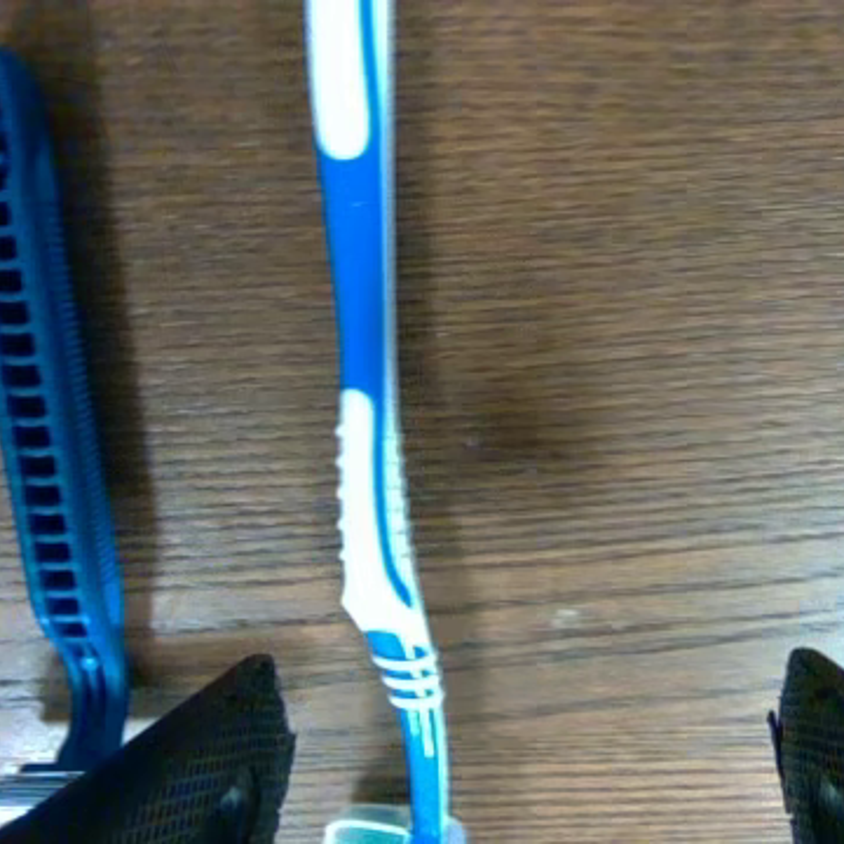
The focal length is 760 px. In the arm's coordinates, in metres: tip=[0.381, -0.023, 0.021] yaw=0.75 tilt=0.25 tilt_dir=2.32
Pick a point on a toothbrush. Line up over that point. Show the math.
Toothbrush: at (352, 90)
Spot straight below the gripper: (532, 589)
Gap right in the picture ≈ -0.024 m
Gap up in the picture ≈ 0.074 m
Picture right, in the arm's axes = (cos(yaw), sin(yaw)) = (cos(0.75), sin(0.75)) = (0.732, 0.682)
Picture up, in the arm's axes = (-sin(yaw), cos(yaw)) = (-0.682, 0.732)
Move = gap right × picture right + gap up × picture up = -0.024 × (0.732, 0.682) + 0.074 × (-0.682, 0.732) = (-0.068, 0.038) m
Target = tip + move = (0.381, -0.023) + (-0.068, 0.038) = (0.313, 0.015) m
Length of the move = √((-0.068)² + 0.038²) = 0.078 m
Already lined up (within 0.02 m)? 0.078 ≥ 0.02, so no
